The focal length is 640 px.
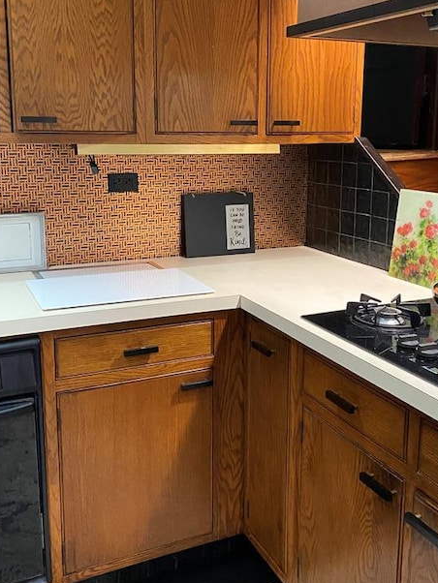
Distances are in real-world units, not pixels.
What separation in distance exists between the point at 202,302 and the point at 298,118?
801 mm

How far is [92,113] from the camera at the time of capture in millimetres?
1961

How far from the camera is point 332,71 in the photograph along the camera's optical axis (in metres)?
2.26

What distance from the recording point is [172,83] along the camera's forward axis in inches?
80.4

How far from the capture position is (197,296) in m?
1.93

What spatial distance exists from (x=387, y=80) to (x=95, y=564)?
75.8 inches

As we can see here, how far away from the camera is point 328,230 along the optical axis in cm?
254

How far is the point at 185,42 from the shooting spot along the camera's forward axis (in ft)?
6.65

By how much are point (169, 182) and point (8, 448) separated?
112 cm

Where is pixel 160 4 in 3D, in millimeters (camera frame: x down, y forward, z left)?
(-899, 1968, 184)

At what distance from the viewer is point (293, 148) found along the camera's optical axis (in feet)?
8.55

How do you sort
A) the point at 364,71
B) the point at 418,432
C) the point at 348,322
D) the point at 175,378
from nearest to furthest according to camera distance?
the point at 418,432 → the point at 348,322 → the point at 175,378 → the point at 364,71

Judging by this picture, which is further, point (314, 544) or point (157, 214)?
point (157, 214)

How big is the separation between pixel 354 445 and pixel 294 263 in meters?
0.93

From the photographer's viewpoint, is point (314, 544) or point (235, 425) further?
point (235, 425)

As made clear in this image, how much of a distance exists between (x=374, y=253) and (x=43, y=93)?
48.4 inches

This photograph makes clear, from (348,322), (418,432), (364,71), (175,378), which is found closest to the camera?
(418,432)

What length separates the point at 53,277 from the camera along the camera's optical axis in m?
2.14

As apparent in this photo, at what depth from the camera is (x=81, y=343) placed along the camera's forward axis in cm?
182

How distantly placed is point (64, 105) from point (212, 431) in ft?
3.64

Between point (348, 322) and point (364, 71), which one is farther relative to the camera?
point (364, 71)

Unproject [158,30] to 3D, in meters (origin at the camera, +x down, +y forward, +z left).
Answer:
(-0.82, 1.98, 0.19)

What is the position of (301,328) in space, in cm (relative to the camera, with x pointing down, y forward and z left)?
(9, 166, -21)
